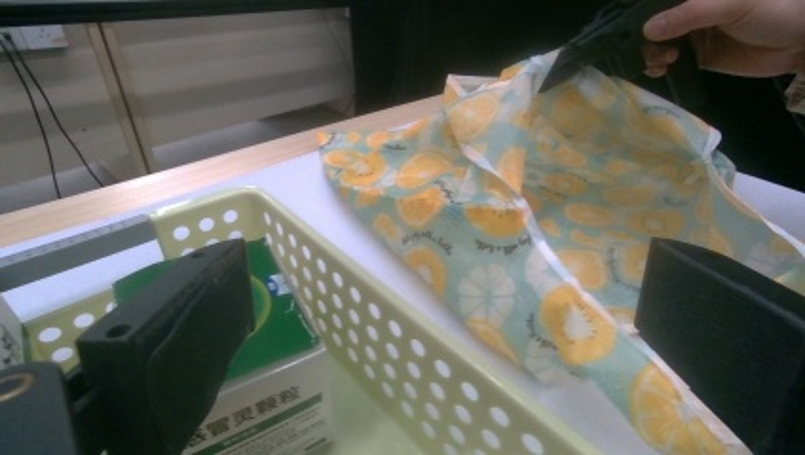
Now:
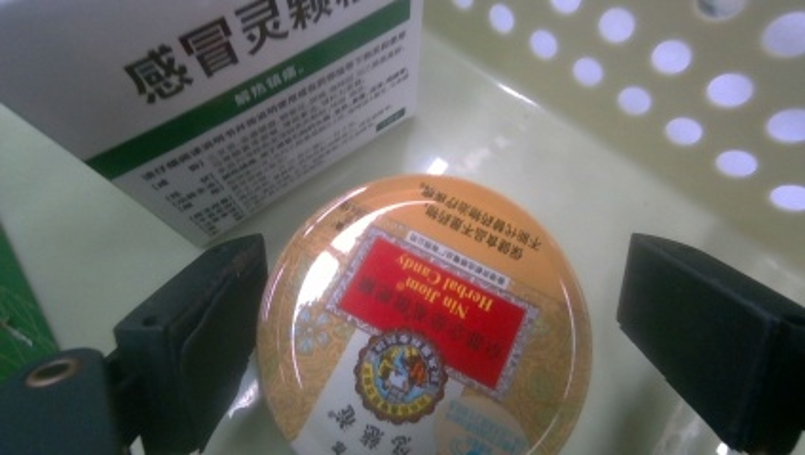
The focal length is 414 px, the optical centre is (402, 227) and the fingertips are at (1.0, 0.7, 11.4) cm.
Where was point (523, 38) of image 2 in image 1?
[398, 402]
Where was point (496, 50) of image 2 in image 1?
[387, 402]
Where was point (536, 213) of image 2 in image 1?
out of view
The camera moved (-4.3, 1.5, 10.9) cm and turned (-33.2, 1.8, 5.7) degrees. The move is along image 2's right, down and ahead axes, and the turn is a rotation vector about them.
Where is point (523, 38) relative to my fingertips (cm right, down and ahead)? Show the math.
Match in image 1: (398, 402)
Lens distortion: small
With the camera's turn undone = (398, 402) rotated by (33.2, -1.8, -5.7) degrees = (390, 152)
Disparity in x = 390 - 523 = -133 px
Pixels from centre = 390 - 402 = -12 px
Depth = (focal length * move right - pixels from centre * move ahead) / disparity = (414 * (-4.3) - (-12) * 10.9) / (-133) = (-1780.2 - (-130.8)) / (-133) = -1649.4 / (-133) = 12.4 cm
Right of the camera = (x - centre x) * depth / focal length = (523 - 402) * 12.4 / 414 = 3.6 cm
Down from the camera = (y - centre y) * depth / focal length = (38 - 227) * 12.4 / 414 = -5.7 cm
From the fingertips = (right, down, depth) - fingertips = (3.6, -5.7, 12.4) - (1.0, 0.7, 11.4) = (2.6, -6.4, 1.0) cm
Would closing now pinch that exact spot? no
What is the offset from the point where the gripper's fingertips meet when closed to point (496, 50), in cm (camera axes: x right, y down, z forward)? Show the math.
Match in image 1: (387, 402)
Lens distortion: small
With the camera's turn undone = (387, 402) rotated by (33.2, -1.8, -5.7) degrees = (380, 154)
Disparity in x = 380 - 496 = -116 px
Pixels from centre = 380 - 402 = -22 px
Depth = (focal length * move right - pixels from centre * move ahead) / disparity = (414 * (-4.3) - (-22) * 10.9) / (-116) = (-1780.2 - (-239.8)) / (-116) = -1540.4 / (-116) = 13.3 cm
Right of the camera = (x - centre x) * depth / focal length = (496 - 402) * 13.3 / 414 = 3.0 cm
Down from the camera = (y - centre y) * depth / focal length = (50 - 227) * 13.3 / 414 = -5.7 cm
From the fingertips = (right, down, depth) - fingertips = (3.0, -5.7, 13.3) - (1.0, 0.7, 11.4) = (2.0, -6.4, 1.9) cm
Would closing now pinch that exact spot? no
